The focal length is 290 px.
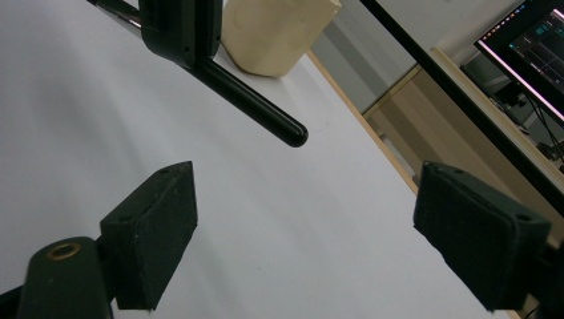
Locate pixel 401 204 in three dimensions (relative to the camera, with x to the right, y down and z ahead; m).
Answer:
(0.149, 0.056, 0.360)

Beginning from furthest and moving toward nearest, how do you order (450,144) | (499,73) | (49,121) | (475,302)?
(499,73), (450,144), (475,302), (49,121)

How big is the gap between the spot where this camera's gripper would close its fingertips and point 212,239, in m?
0.087

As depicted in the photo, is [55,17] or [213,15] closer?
[213,15]

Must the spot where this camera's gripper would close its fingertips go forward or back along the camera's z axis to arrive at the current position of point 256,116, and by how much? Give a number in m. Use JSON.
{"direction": "forward", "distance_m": 0.026}

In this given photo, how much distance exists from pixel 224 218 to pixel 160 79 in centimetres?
12.6

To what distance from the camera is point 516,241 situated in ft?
0.209

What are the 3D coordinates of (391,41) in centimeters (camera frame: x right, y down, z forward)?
(52.7, -56.1, 137.4)

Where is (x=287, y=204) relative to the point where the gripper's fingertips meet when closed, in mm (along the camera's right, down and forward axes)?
(-4, 29, 119)

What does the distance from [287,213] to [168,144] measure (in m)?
0.101

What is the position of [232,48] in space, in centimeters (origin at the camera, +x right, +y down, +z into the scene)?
(-5.3, -12.0, 31.2)

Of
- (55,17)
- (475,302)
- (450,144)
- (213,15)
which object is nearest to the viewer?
(213,15)

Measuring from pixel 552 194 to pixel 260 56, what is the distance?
1002 mm

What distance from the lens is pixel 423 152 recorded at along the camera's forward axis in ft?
4.501

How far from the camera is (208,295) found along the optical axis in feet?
0.490

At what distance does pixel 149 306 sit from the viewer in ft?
0.219

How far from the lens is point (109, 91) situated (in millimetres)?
192

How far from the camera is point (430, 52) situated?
1261mm

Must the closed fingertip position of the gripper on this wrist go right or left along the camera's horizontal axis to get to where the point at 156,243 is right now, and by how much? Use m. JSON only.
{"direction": "left", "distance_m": 0.039}

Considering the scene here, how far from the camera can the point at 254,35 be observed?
0.293m

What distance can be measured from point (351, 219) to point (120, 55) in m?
0.239

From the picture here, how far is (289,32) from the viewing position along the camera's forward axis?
0.291m

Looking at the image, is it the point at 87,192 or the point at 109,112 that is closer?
the point at 87,192

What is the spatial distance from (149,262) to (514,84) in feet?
6.348

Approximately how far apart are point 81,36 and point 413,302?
0.339 meters

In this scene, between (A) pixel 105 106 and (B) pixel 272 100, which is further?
(B) pixel 272 100

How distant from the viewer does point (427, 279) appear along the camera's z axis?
288mm
